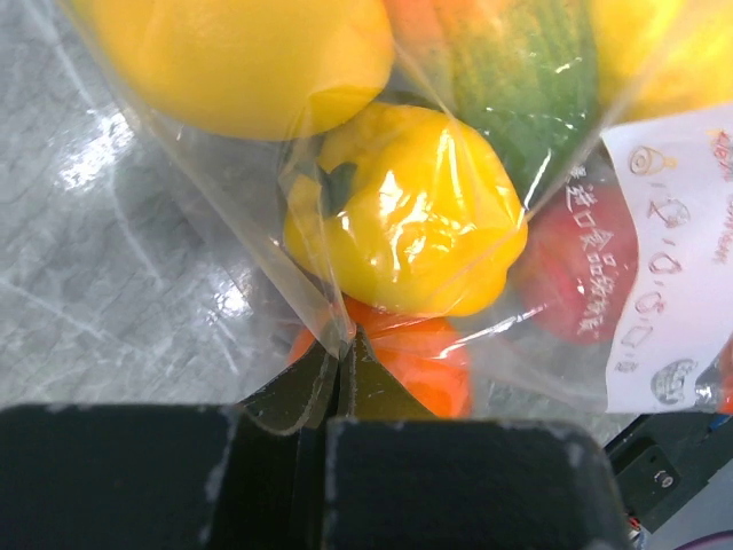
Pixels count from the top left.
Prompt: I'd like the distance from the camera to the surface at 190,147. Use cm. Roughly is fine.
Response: 17 cm from the camera.

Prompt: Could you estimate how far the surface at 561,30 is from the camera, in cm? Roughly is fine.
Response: 16 cm or so.

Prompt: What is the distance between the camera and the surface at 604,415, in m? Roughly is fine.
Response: Roughly 0.31 m.

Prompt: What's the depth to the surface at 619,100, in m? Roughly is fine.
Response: Roughly 0.16 m from the viewpoint.

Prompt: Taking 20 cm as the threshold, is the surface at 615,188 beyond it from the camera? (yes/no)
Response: No.

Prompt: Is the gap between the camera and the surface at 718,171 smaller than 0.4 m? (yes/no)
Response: Yes.

